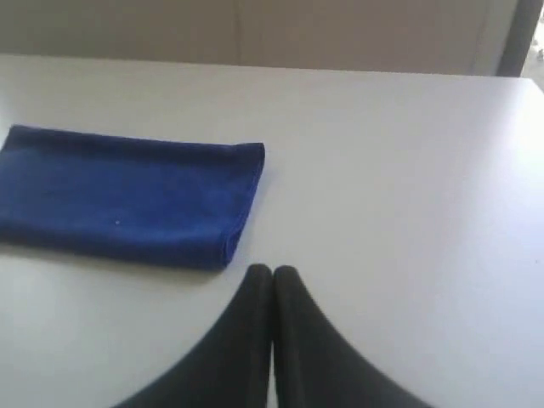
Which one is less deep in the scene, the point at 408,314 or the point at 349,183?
point at 408,314
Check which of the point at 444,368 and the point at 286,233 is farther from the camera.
point at 286,233
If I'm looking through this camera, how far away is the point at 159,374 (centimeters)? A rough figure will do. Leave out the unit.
27
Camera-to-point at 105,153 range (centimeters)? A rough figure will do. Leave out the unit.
47
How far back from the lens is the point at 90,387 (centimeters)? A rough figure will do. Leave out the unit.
26
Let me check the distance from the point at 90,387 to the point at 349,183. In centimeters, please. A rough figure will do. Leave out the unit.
30
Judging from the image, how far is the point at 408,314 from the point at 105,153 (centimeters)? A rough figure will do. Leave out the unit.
35
